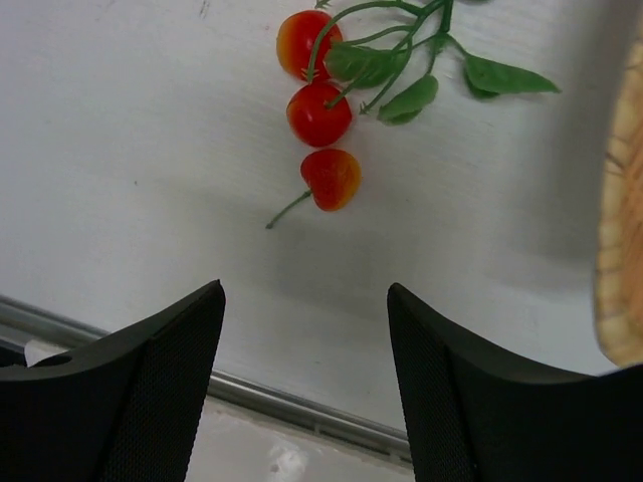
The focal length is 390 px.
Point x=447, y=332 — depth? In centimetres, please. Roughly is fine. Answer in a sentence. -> The z-distance from the camera to point x=447, y=332 is 10 cm.
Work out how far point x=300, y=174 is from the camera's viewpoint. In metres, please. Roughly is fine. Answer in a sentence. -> The depth of point x=300, y=174 is 0.18 m.
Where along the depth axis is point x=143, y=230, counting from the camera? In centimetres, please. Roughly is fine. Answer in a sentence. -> In camera coordinates, point x=143, y=230 has a depth of 21 cm.
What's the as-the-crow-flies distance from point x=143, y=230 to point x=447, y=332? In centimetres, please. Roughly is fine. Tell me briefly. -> Straight-line distance, point x=143, y=230 to point x=447, y=332: 17 cm.
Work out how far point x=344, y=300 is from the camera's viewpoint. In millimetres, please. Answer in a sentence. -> Measured from the camera, point x=344, y=300 is 209 mm away.
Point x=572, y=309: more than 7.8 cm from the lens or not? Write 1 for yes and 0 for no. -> 1
